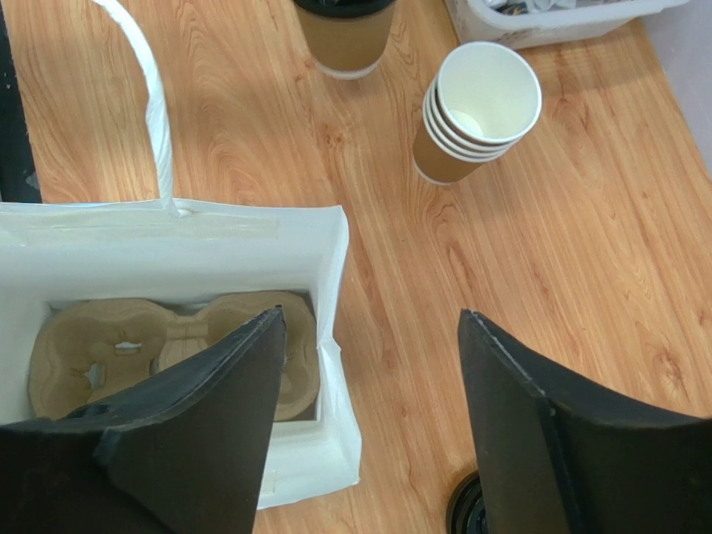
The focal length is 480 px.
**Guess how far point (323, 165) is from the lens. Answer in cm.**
48.4 cm

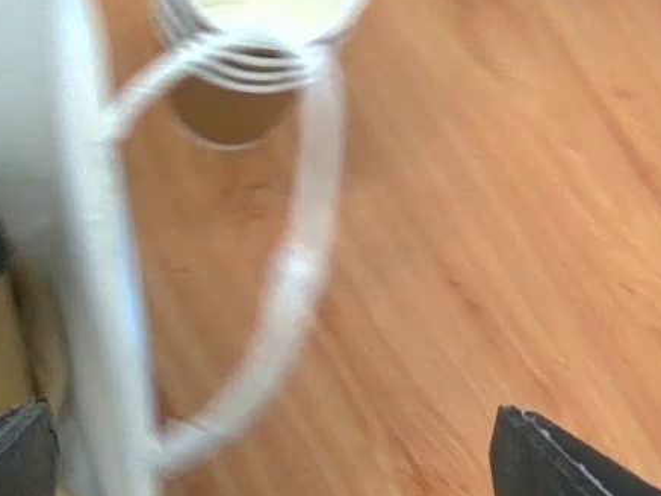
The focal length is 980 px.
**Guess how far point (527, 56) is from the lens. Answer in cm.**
60.3 cm

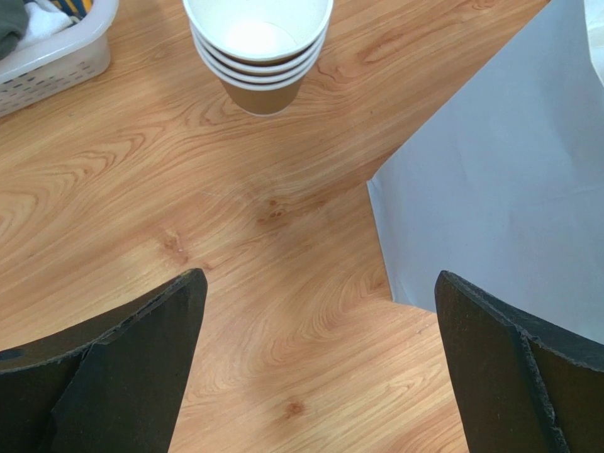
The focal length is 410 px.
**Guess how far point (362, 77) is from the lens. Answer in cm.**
37.7 cm

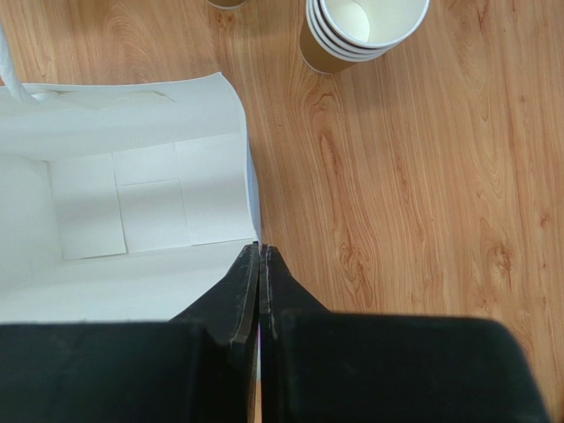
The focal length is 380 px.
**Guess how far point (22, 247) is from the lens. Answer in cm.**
32.2 cm

